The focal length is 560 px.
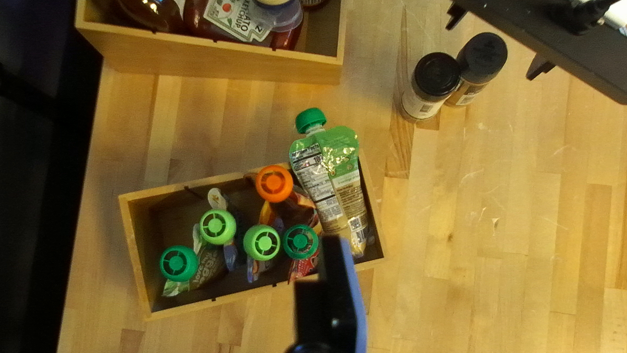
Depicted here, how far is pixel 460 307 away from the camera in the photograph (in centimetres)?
62.5

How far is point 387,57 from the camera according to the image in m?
0.678

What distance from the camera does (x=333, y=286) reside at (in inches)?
4.77

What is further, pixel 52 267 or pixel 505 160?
pixel 52 267

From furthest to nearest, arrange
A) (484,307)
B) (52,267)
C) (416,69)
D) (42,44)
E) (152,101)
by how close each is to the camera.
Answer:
(52,267)
(42,44)
(152,101)
(484,307)
(416,69)

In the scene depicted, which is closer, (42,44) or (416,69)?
(416,69)

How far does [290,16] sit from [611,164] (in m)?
0.398

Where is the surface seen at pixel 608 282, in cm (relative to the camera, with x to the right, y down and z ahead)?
(32.6, 11.8, 63.2)

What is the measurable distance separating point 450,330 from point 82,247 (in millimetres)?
435

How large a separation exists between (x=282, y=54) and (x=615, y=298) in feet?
1.483

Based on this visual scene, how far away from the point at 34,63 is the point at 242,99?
36.6 cm

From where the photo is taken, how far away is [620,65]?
39.0 centimetres

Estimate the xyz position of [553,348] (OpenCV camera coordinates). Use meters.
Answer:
(0.264, 0.190, 0.617)

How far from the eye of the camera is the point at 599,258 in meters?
0.637

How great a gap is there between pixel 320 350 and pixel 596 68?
354mm

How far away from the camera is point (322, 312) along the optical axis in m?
0.124

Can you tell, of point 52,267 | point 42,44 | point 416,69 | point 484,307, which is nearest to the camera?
point 416,69

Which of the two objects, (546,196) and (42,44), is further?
(42,44)

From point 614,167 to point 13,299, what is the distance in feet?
2.728

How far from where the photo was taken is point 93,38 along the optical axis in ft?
1.885

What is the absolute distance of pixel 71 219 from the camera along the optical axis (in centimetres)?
92.7

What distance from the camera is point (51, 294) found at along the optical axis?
897mm

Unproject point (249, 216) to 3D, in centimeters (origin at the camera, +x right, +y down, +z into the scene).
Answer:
(-7.5, 4.6, 63.7)
